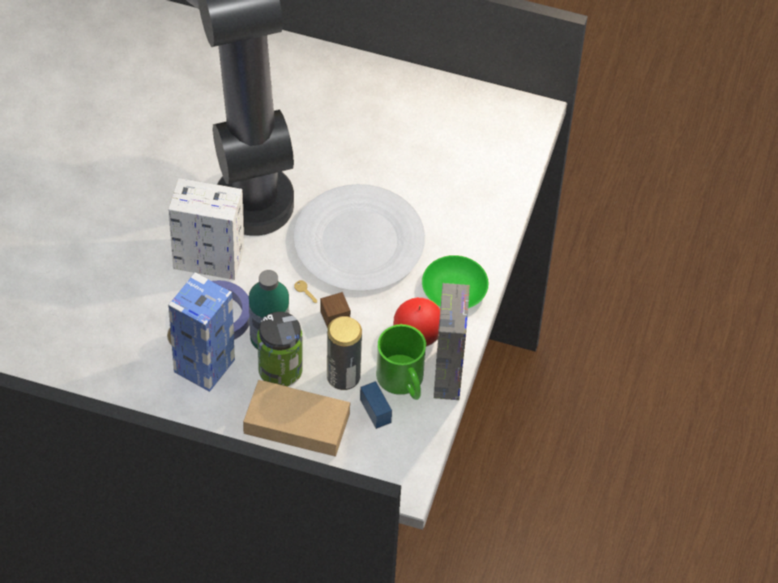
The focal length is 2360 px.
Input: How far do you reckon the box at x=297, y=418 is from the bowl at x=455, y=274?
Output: 1.3 feet
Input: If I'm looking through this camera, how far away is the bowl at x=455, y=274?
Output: 12.4 feet
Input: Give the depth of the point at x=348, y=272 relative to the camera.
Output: 12.4 feet
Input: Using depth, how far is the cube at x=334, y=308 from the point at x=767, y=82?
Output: 5.5 feet
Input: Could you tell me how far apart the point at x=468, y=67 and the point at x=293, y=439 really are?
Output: 2.6 feet
